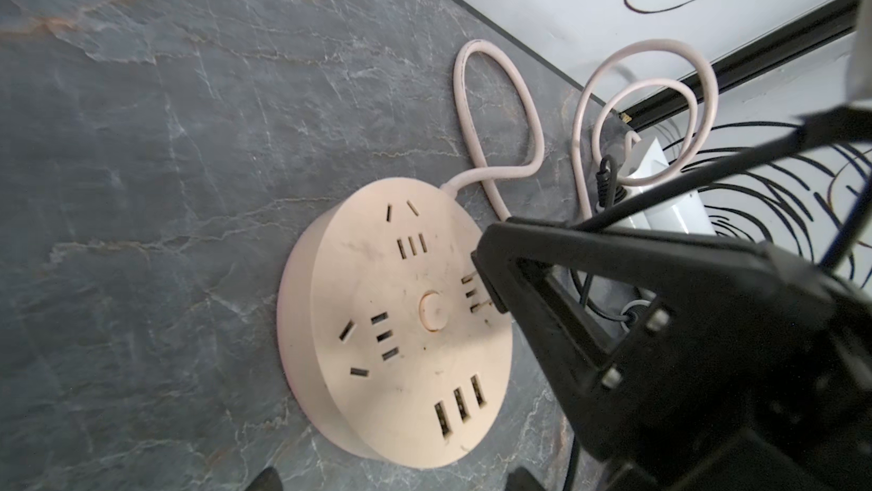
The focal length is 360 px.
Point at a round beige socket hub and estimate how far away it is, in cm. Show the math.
Location: (394, 334)
Endpoints: (347, 198), (438, 465)
Size in pixels = √((438 - 347)² + (465 - 198)²) = 282 px
True size ≈ 9.7 cm
Distance = focal length × true size / size in pixels = 360 × 9.7 / 282 = 12.4 cm
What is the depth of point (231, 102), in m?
0.139
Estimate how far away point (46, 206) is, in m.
0.099
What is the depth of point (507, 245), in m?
0.132
